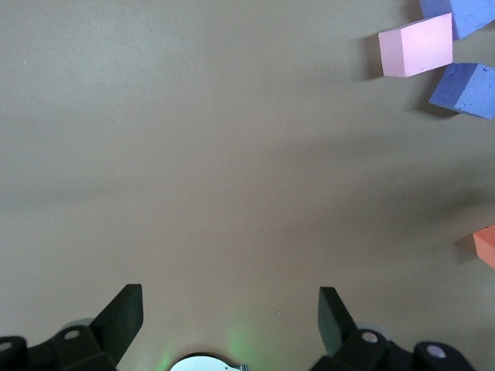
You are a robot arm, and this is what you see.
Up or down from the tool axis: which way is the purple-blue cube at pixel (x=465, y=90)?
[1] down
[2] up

[2]

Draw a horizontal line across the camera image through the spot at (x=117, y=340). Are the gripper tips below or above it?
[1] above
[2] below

[1]

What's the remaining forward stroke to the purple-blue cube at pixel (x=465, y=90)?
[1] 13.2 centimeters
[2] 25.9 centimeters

[2]

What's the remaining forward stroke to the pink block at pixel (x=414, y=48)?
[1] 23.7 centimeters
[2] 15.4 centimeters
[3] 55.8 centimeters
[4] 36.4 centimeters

[1]

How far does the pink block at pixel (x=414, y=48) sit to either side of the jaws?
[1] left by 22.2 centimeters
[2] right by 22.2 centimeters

[2]

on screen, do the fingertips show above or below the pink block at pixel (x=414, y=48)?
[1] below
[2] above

[1]

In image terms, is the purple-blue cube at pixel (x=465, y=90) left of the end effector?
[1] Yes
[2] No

[2]

